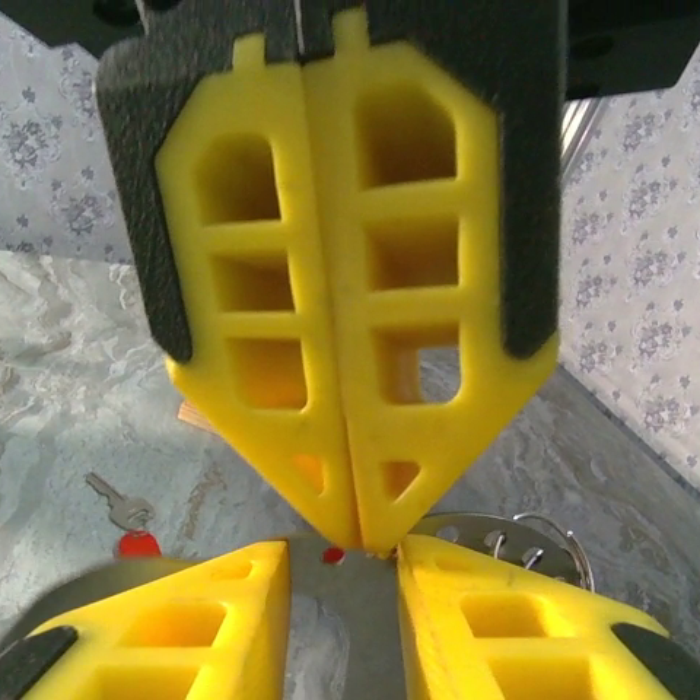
Along where the gripper points, the separation between its tips and the red-headed key seen at (121, 514) is 203 millimetres.
Looking down the gripper's axis, the fingertips are behind the plate seen at (344, 642) by 152 millimetres.
Seen from the wrist camera, the red-headed key seen at (121, 514) is offset from the fingertips by 134 millimetres left.
In the wrist view, the vertical jog that puts the tool tip in line with the plate seen at (344, 642) is 217 millimetres down.
